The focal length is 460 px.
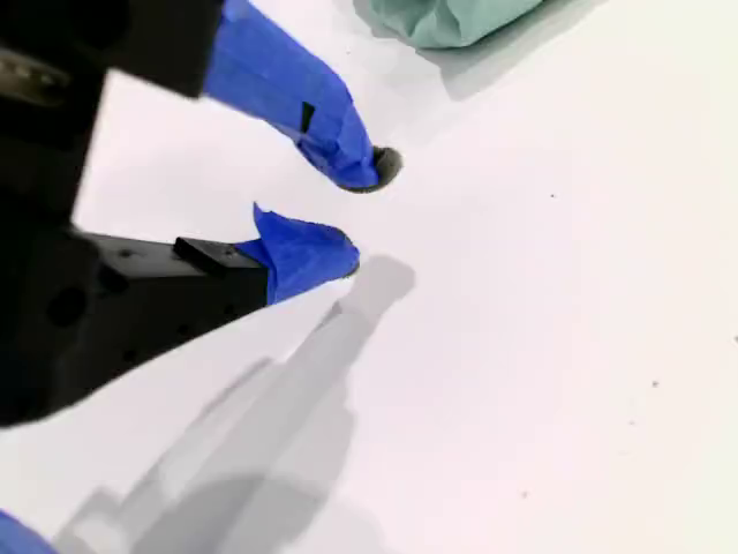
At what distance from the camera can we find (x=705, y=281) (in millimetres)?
111

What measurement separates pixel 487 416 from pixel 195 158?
0.203 m

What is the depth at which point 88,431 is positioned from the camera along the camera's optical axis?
0.543 ft

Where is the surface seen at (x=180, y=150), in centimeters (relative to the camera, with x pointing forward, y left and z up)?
(25.3, 10.8, 7.4)

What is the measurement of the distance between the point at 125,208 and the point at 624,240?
0.235 meters

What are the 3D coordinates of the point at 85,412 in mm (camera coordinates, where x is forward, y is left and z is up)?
(171, 109, -49)

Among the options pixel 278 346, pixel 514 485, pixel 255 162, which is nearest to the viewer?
pixel 514 485

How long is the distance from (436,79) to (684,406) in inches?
6.26

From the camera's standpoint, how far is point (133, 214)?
0.769ft

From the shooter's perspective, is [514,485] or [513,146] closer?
[514,485]

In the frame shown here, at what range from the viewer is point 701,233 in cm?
11.7

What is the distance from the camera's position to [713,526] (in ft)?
0.285

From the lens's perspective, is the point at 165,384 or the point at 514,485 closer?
the point at 514,485

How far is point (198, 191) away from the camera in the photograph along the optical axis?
22.2 cm

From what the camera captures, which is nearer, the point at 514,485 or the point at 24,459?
the point at 514,485

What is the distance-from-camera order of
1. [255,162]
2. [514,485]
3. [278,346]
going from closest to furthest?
[514,485], [278,346], [255,162]

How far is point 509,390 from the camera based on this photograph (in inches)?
4.53

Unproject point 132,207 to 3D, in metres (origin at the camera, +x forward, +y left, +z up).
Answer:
(0.239, 0.127, 0.040)

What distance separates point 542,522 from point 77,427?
16.3 cm

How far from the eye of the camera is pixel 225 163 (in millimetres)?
226

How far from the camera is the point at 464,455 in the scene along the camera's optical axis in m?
0.111

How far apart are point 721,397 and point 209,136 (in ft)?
0.812

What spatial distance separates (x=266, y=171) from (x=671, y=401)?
0.578 feet
